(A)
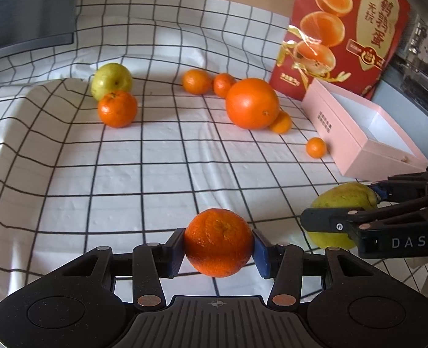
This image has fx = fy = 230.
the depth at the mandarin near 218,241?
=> 4.7 inches
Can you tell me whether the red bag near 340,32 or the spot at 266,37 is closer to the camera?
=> the red bag near 340,32
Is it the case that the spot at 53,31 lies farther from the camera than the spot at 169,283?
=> yes
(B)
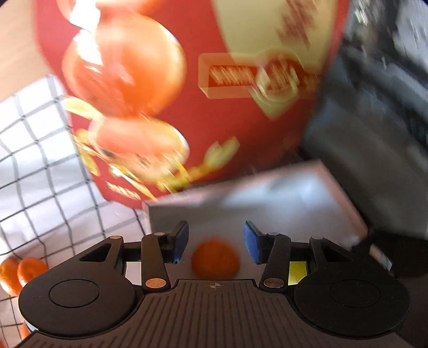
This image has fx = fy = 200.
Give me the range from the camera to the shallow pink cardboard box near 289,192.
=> 8.7 inches
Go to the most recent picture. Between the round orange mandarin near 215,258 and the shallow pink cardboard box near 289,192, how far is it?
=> 4.5 inches
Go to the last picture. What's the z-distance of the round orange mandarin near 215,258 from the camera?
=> 6.6 inches
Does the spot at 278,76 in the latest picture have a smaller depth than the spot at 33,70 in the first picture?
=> yes
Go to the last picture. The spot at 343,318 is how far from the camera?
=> 1.5 inches
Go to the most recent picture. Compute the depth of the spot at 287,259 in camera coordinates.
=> 2.9 inches
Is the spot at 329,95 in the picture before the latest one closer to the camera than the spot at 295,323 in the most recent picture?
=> no
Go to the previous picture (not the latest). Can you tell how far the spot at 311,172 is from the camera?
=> 10.6 inches
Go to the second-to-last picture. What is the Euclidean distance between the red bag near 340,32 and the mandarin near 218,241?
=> 17.2 inches
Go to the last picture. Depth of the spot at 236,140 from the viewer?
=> 6.5 inches
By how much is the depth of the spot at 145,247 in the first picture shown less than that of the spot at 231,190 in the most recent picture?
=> 3.4 inches
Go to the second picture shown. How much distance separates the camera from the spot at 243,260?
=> 7.7 inches
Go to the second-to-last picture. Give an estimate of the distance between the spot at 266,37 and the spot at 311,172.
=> 12.6 inches
